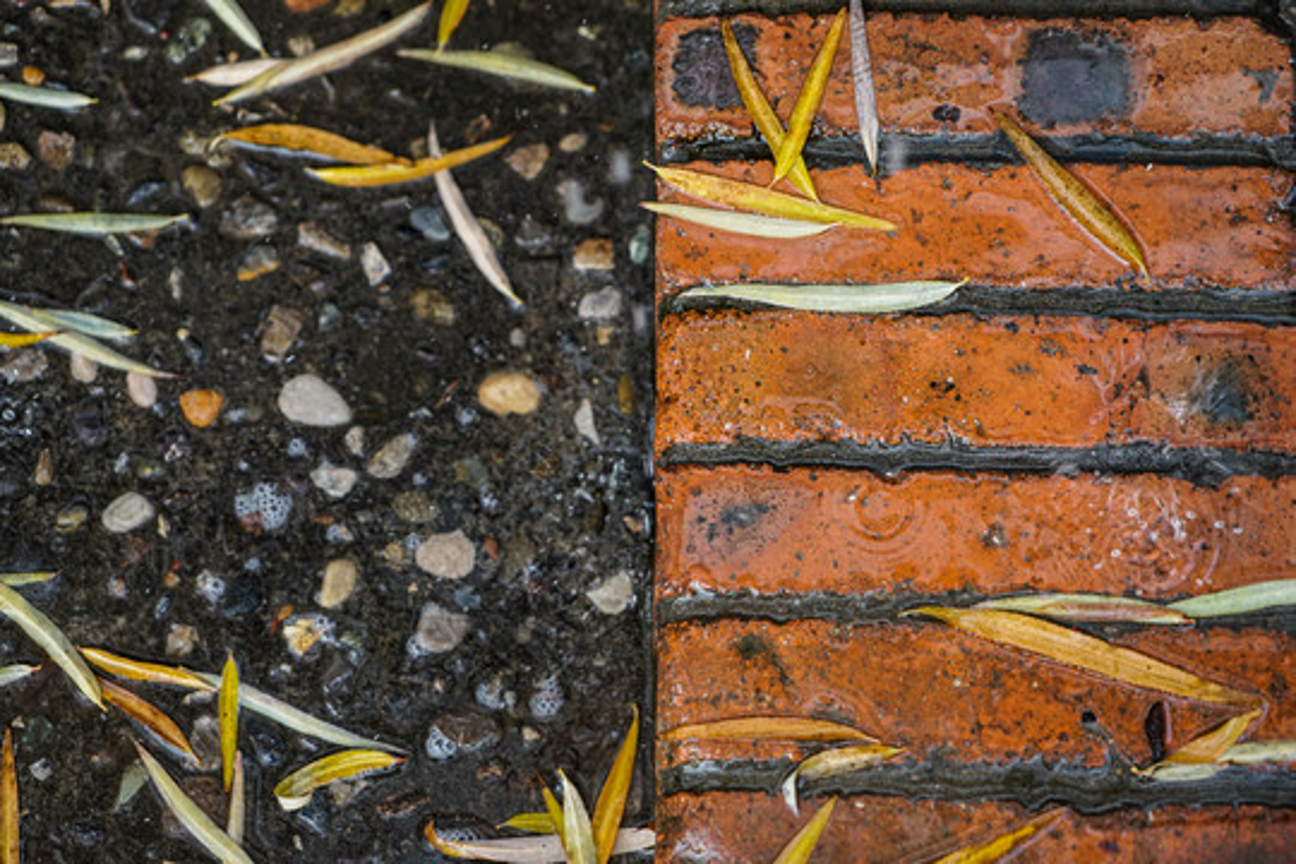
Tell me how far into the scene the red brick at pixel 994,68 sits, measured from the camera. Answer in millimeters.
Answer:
The distance between the lens and the red brick at pixel 994,68 is 439 mm.
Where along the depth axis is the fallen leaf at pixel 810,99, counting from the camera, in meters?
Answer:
The camera sees the fallen leaf at pixel 810,99 at a depth of 0.438 m.
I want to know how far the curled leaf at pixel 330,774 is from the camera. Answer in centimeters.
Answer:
Relative to the camera, the curled leaf at pixel 330,774 sits at a depth of 49.4 cm.
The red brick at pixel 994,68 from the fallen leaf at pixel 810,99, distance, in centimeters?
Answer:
distance from the red brick at pixel 994,68 to the fallen leaf at pixel 810,99 is roughly 6.0 cm
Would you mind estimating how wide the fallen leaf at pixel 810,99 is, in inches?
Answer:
The true width of the fallen leaf at pixel 810,99 is 0.3 in.
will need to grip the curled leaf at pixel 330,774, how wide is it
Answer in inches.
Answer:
To grasp the curled leaf at pixel 330,774, the gripper must open about 0.3 in.
